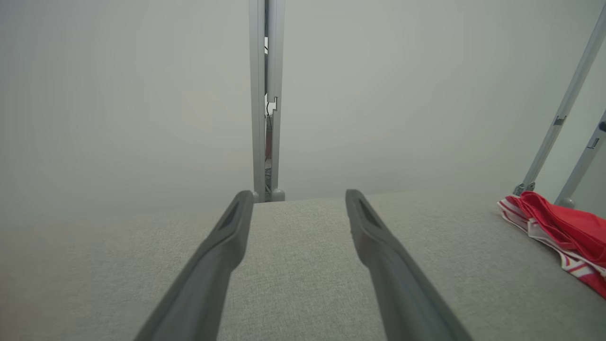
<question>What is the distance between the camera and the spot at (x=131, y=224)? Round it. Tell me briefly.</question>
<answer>About 0.31 m.</answer>
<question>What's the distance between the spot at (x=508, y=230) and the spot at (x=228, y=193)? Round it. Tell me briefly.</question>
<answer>They're about 0.59 m apart.</answer>
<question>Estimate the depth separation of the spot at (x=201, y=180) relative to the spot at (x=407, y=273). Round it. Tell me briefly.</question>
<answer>Looks like 0.53 m.</answer>
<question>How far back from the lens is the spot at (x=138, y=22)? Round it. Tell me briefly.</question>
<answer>Roughly 0.43 m from the viewpoint.</answer>
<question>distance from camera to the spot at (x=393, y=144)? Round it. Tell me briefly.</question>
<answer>About 0.69 m.</answer>
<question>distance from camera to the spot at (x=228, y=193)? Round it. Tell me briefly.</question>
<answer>The spot at (x=228, y=193) sits about 0.63 m away.</answer>
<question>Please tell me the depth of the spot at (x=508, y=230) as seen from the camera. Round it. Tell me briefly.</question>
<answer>About 0.34 m.</answer>
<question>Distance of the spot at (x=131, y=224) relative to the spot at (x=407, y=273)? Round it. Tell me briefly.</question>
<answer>0.36 m</answer>
